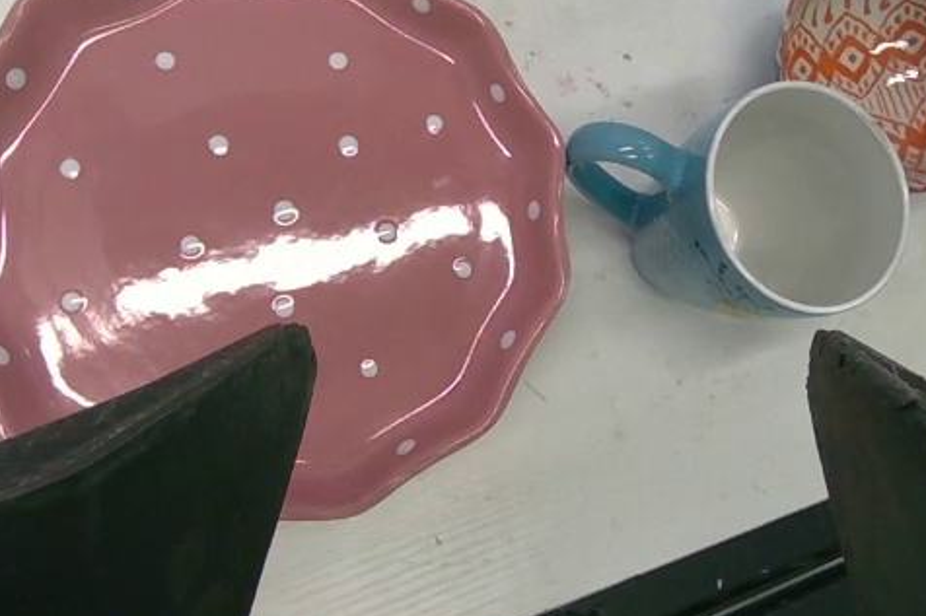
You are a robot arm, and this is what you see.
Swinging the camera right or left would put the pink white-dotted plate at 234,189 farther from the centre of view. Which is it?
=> Right
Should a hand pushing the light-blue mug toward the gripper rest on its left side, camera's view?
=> No
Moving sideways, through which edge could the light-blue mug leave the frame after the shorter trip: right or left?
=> Right
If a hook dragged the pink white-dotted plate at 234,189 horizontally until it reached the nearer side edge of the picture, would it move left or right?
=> Left
